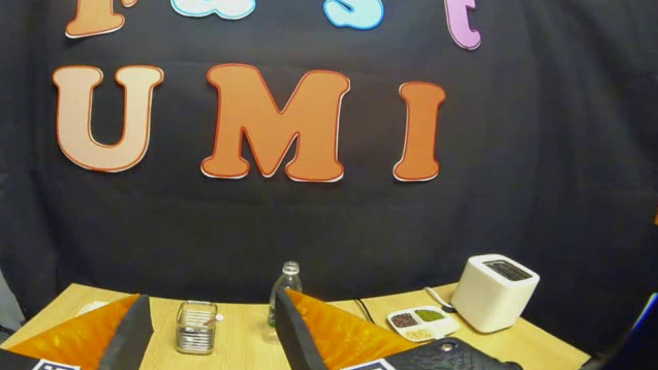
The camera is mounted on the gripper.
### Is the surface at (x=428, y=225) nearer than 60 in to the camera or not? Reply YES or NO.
YES.

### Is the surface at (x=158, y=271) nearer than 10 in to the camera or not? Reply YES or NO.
NO.

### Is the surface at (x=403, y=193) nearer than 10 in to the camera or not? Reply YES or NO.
NO.

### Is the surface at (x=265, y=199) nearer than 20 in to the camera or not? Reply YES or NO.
NO.

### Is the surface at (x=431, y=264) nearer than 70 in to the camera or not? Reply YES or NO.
YES.

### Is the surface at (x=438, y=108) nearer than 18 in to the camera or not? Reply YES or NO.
NO.

